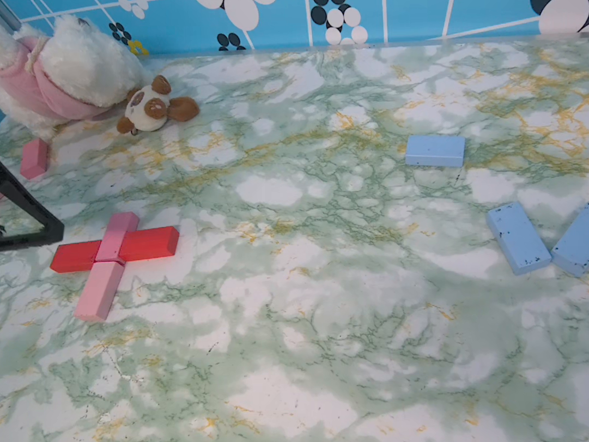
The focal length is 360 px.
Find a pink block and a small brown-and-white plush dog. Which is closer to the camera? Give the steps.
Pink block: at (104, 278), depth ≈ 39.7 cm
Small brown-and-white plush dog: at (151, 108), depth ≈ 49.7 cm
Compare the depths: 39.7 < 49.7
Closer to the camera: pink block
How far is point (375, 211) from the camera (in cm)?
38.3
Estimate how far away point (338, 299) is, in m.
0.344
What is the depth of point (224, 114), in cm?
51.3
